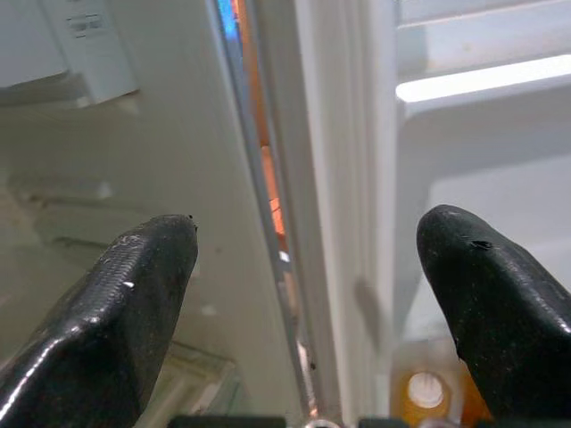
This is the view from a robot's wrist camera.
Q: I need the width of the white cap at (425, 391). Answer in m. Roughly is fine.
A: 0.04 meters wide.
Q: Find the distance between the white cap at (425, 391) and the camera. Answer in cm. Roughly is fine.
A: It's about 43 centimeters away.
